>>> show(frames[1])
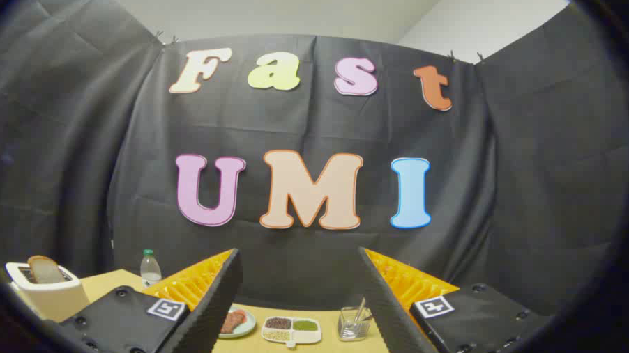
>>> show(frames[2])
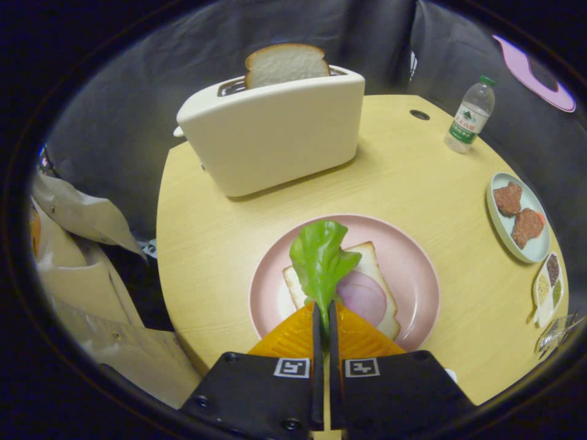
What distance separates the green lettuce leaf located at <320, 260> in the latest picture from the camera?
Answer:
13.9 centimetres
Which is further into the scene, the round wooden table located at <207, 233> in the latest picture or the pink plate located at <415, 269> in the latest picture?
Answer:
The round wooden table
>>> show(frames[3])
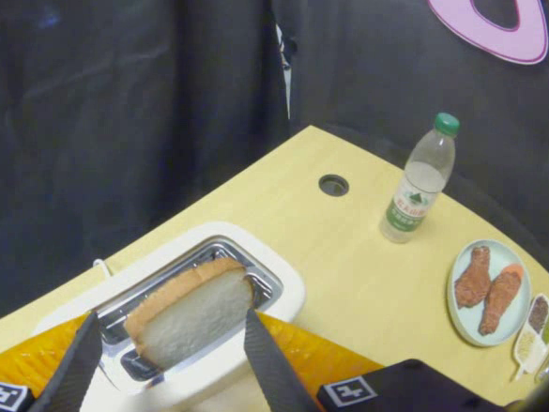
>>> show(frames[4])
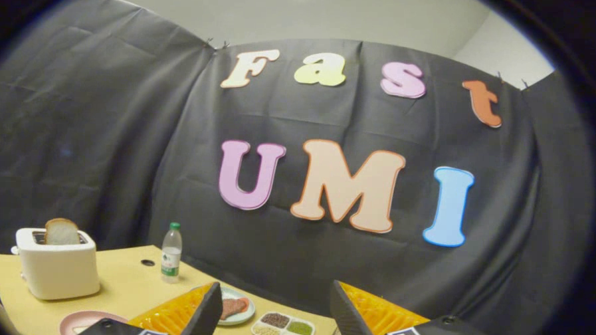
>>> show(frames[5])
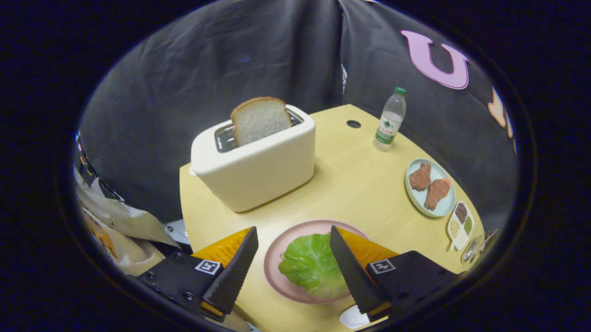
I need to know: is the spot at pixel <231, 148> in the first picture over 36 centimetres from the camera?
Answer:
Yes
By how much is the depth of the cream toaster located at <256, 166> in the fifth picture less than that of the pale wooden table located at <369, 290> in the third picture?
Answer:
18.9 centimetres
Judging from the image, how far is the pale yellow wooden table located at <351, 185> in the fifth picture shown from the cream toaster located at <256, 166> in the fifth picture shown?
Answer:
23.1 centimetres
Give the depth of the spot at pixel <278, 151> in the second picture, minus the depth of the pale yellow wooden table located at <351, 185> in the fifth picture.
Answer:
-12.5 centimetres
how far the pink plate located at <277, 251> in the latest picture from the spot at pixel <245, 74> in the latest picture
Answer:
68.0 centimetres
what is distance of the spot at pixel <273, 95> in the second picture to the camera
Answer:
14.9 centimetres
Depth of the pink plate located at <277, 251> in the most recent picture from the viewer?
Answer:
22.6 centimetres
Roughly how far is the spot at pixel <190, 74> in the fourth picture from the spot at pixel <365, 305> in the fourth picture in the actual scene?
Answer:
135.6 centimetres
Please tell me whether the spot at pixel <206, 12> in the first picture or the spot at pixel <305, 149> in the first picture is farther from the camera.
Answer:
The spot at pixel <206, 12> in the first picture
